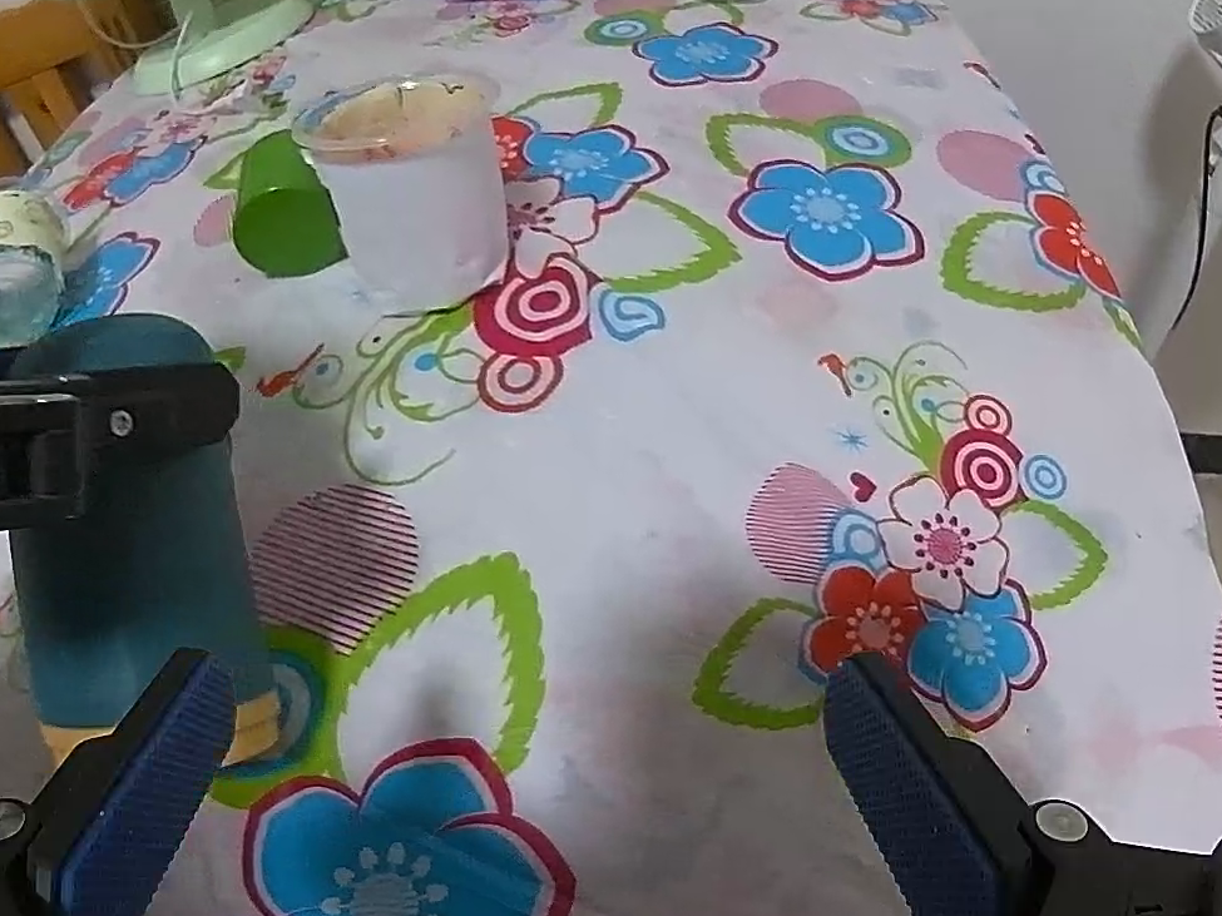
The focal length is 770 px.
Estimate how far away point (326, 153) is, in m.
0.249
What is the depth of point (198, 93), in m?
0.520
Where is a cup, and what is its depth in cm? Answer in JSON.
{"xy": [405, 156], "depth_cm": 24.0}
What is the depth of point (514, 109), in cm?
38.9
